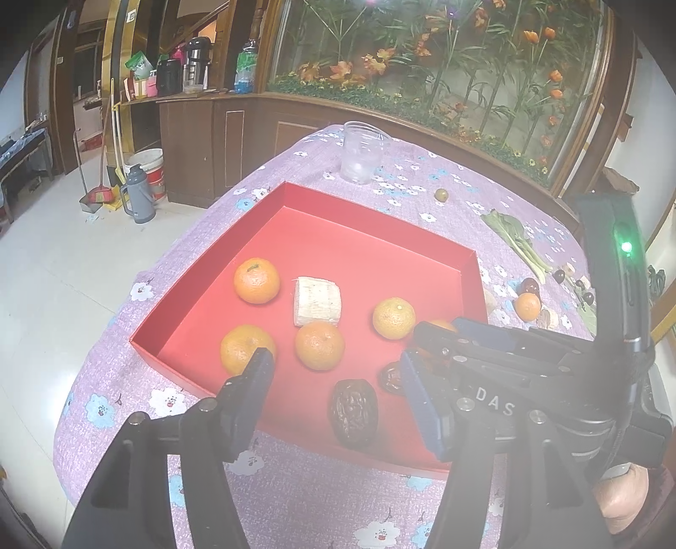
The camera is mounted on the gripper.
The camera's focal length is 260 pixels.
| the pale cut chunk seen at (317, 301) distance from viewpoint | 17.7 centimeters. |
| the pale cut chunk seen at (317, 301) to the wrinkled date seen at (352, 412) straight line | 7.7 centimeters. |
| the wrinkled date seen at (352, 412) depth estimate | 13.6 centimeters. |
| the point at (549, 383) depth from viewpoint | 7.0 centimeters. |
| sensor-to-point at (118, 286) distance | 95.6 centimeters. |
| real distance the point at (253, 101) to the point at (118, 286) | 118.3 centimeters. |
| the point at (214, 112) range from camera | 101.8 centimeters. |
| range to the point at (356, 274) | 24.5 centimeters. |
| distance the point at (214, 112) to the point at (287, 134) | 42.4 centimeters. |
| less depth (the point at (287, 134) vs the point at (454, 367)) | The point at (454, 367). |
